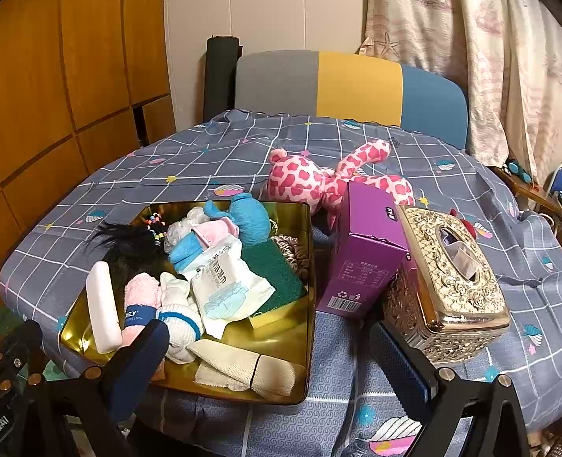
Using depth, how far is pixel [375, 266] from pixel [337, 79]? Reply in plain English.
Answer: The distance is about 97.8 cm.
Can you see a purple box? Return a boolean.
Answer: True
